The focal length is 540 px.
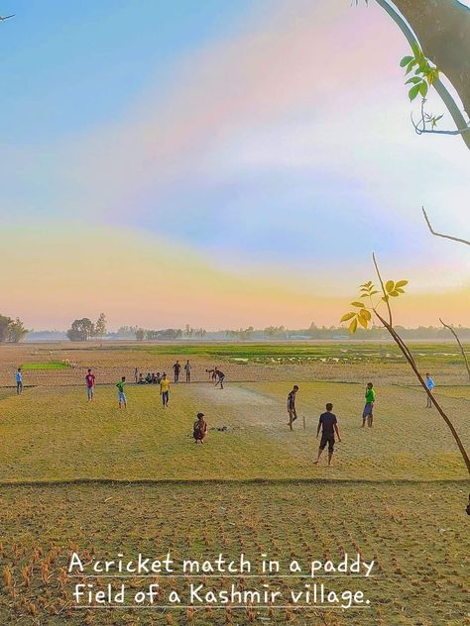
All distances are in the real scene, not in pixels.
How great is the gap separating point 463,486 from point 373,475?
7.00 feet

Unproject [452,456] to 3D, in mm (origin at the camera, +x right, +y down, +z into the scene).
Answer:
(6649, 4377, 16391)

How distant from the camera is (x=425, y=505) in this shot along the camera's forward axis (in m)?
11.4

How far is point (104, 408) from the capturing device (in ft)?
88.9

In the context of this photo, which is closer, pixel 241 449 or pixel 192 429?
pixel 241 449

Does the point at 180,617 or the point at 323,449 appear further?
the point at 323,449

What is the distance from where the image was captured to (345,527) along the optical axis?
32.7 feet

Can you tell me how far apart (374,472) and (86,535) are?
7.77 meters

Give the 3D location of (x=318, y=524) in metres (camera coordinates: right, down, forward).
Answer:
(1.58, 4.00, 10.15)

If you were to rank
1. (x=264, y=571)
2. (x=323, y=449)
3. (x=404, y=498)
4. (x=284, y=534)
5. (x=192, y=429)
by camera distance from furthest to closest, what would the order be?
(x=192, y=429) > (x=323, y=449) > (x=404, y=498) > (x=284, y=534) > (x=264, y=571)

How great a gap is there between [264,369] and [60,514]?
49094 millimetres

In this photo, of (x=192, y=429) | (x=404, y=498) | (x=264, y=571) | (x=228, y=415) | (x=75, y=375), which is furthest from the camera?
(x=75, y=375)

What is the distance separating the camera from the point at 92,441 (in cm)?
1855

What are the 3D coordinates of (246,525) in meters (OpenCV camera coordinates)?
(0.21, 3.98, 10.05)

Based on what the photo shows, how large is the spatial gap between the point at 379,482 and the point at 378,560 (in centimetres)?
477

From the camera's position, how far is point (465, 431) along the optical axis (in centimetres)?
2058

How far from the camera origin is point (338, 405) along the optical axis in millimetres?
28625

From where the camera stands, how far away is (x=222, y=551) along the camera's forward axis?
8.80 metres

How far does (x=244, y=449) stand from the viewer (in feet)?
55.9

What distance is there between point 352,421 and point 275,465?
30.0 feet

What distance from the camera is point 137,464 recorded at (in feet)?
49.6

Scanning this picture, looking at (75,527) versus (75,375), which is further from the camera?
(75,375)

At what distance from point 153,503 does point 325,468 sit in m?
5.18
